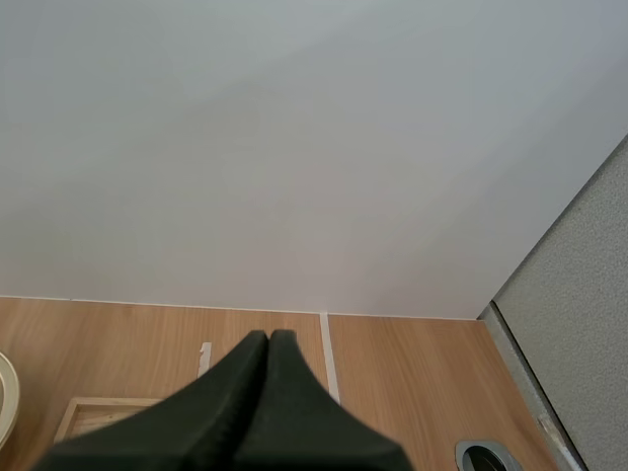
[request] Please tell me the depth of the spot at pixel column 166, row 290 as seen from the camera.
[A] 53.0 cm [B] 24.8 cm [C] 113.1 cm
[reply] A
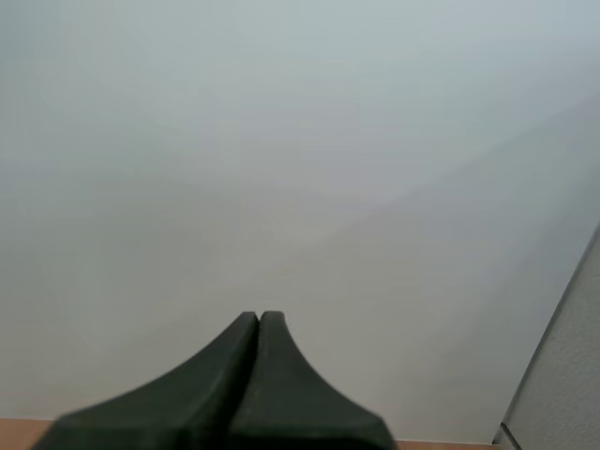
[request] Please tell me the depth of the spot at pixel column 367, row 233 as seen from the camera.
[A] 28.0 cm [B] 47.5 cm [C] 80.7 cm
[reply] B
